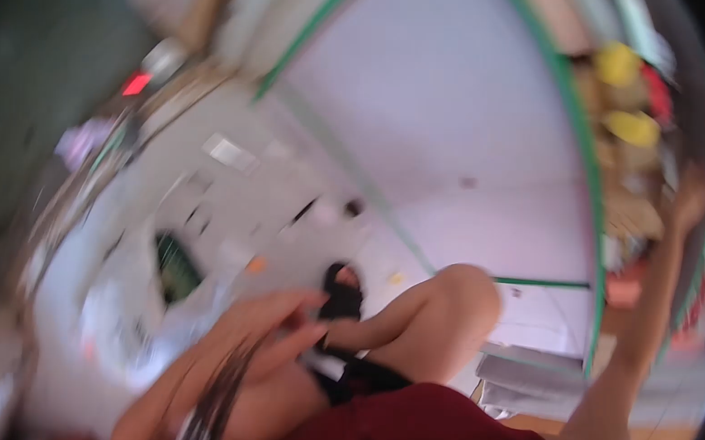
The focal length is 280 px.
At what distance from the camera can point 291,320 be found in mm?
243

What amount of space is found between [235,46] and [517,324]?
3.966 ft

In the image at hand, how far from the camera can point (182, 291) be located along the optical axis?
1.431 ft

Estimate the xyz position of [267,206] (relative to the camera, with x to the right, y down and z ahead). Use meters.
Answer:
(-0.192, -0.031, 0.612)

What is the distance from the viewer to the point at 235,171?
56.8 cm

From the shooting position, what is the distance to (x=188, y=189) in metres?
0.512

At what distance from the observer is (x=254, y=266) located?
1.897ft

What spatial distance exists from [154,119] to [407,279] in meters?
0.815

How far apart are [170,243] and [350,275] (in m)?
0.430

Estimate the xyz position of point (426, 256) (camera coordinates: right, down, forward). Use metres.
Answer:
(0.215, 0.102, 0.777)

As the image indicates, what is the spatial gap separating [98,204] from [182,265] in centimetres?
23.1

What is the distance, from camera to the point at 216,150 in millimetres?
539

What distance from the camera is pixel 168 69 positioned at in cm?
46.8

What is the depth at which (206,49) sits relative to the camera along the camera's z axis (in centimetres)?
51.6

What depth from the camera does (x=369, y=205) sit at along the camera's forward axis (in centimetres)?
71.7

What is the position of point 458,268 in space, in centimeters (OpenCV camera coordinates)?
(15.4, 6.8, 37.9)
